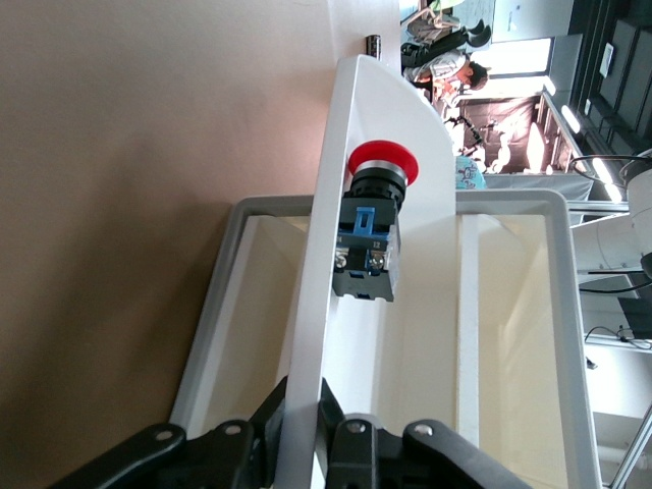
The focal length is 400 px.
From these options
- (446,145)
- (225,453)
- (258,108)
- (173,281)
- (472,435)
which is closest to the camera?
(225,453)

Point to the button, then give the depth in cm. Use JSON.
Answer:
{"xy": [372, 229], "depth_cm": 20.2}

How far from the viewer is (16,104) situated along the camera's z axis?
0.19 meters

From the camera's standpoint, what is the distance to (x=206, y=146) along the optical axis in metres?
0.33

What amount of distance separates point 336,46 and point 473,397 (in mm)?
602

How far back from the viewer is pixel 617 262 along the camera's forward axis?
63.0cm

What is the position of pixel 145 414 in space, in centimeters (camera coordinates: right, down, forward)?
(-13.3, 11.9, 28.3)

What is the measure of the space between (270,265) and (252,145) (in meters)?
0.13

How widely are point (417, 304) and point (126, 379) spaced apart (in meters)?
0.22

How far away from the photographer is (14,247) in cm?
19.3

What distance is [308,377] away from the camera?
142mm

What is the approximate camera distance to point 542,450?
27.5 cm

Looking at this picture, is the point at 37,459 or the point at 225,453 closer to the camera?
the point at 225,453

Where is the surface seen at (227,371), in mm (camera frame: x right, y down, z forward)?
(-87, 104, 336)

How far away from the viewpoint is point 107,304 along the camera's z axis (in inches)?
9.73

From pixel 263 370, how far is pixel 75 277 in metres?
0.20

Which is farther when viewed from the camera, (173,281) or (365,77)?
(173,281)

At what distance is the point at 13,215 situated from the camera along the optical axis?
192mm
